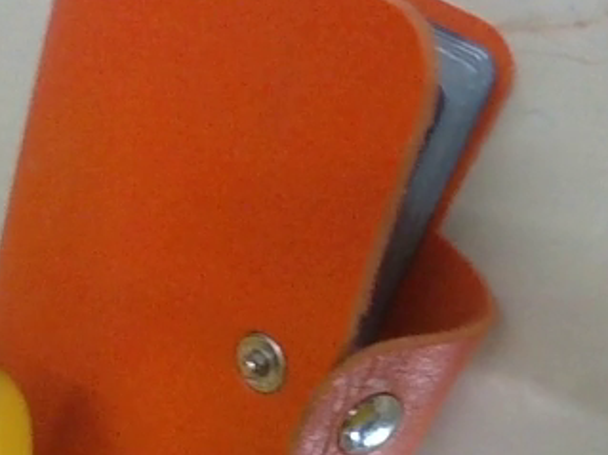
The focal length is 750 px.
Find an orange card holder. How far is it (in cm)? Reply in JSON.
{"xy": [235, 98], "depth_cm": 9.8}
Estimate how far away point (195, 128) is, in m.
0.102
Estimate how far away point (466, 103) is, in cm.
10.1
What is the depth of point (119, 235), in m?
0.113
